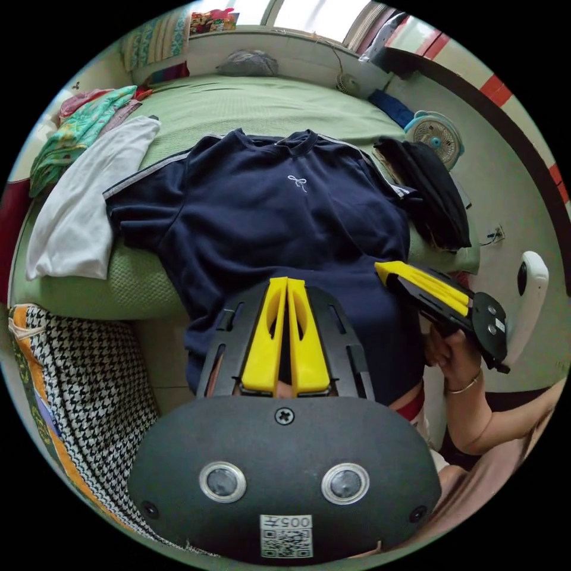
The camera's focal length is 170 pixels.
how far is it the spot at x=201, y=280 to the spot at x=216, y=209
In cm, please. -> Roughly 11.9 cm in a straight line.
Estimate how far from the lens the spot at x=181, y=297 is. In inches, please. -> Around 8.9 in.
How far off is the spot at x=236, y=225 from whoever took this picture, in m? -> Looks like 0.244 m.
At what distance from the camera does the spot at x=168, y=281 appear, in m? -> Approximately 0.227 m.
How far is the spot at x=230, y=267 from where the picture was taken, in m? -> The camera is 0.233 m from the spot at x=230, y=267.
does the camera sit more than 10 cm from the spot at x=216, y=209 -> Yes
